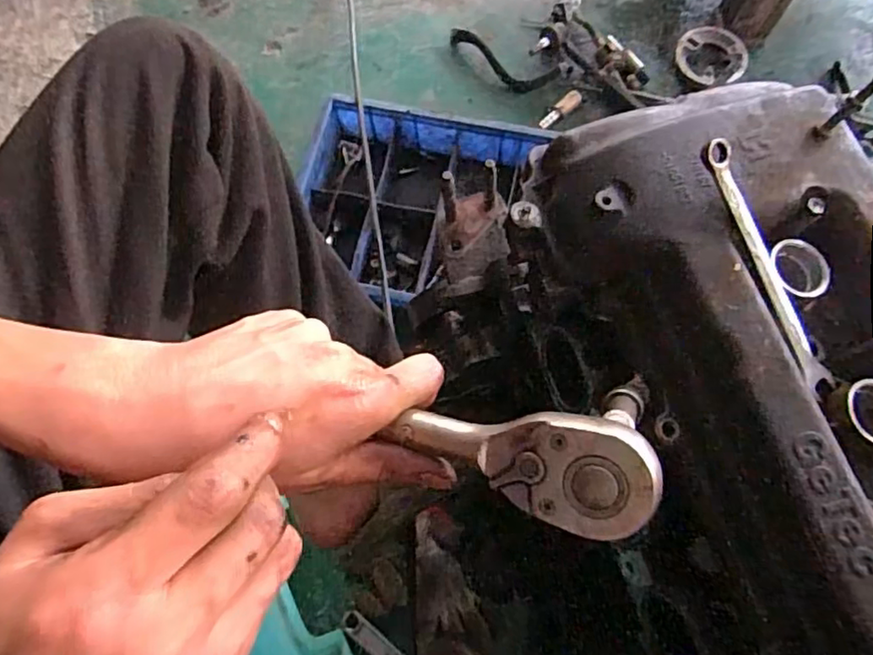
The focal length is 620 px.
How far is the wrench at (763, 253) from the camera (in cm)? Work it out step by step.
Edge pixels: (710, 140), (818, 388)
Real size parallel to the image plane: about 15.2 cm
Size in the image = sqrt((818 - 710)^2 + (388 - 140)^2) = 270 px
Depth = focal length * real size / size in the image = 620 * 15.2 / 270 = 34.9 cm
